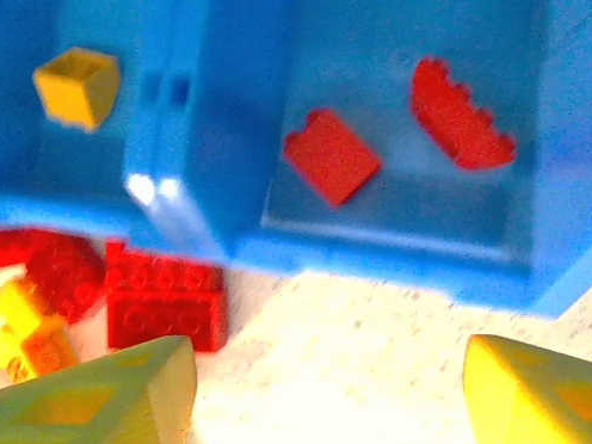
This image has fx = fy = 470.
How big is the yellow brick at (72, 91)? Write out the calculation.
True span ~ 4.6 cm
Endpoints: (63, 124), (85, 50)
Apparent span = sqrt((85 - 63)**2 + (124 - 50)**2) = 77 px
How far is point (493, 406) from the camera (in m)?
0.079
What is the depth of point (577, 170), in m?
0.160
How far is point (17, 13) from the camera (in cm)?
25.9
